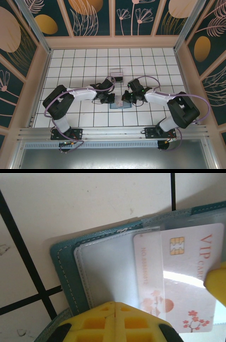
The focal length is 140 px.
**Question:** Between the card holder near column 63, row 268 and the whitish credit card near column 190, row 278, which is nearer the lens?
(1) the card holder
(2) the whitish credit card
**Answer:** 1

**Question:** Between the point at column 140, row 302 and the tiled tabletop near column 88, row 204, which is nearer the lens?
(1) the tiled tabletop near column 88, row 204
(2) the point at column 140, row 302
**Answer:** 1

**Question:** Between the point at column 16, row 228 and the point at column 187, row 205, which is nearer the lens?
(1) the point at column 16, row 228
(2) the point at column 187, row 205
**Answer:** 1

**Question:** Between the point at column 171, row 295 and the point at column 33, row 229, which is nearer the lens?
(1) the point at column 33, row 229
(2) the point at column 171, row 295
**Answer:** 1

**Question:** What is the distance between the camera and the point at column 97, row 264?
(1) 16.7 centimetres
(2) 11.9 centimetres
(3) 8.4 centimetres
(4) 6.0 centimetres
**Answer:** 3

